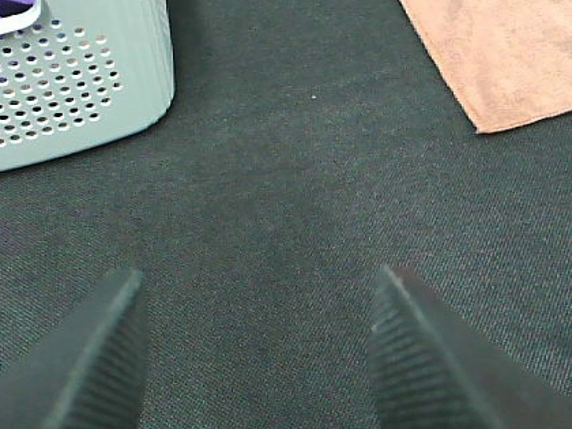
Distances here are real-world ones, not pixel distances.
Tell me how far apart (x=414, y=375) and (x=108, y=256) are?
0.327 metres

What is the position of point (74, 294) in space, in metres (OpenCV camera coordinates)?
(-0.123, 0.046, 0.395)

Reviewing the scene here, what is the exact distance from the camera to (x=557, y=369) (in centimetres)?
36.7

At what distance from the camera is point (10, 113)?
0.396 m

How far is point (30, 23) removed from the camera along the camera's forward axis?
34.3 cm

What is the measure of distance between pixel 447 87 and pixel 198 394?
269 mm

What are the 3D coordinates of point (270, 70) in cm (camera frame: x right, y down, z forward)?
(-1.1, -10.7, 49.2)

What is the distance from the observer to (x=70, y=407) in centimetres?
8.6

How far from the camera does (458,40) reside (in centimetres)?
50.4

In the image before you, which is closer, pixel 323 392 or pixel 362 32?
pixel 323 392

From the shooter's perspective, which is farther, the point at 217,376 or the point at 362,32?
the point at 362,32

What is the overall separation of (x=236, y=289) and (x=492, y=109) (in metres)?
0.218

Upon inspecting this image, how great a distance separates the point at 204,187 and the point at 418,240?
0.452 feet

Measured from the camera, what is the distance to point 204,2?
21.16 inches

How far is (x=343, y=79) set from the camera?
0.485m

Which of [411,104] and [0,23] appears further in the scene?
[411,104]

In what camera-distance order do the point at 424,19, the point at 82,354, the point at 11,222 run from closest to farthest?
the point at 82,354
the point at 11,222
the point at 424,19

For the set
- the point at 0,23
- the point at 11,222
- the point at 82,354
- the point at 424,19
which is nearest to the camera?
the point at 82,354

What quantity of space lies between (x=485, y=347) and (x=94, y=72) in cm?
34.5

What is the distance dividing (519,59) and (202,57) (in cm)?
23.4

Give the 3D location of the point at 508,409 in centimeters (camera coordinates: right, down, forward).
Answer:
(2.5, 2.1, 7.9)

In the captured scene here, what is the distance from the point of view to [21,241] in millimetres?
415

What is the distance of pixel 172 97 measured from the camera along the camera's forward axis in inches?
18.29
